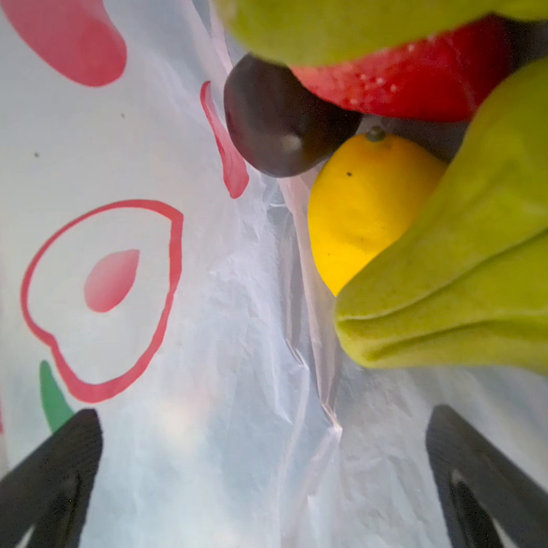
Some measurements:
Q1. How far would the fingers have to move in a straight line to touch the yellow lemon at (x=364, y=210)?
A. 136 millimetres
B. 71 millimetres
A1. B

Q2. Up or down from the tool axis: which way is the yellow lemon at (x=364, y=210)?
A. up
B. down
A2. A

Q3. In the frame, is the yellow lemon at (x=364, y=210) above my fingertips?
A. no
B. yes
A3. B

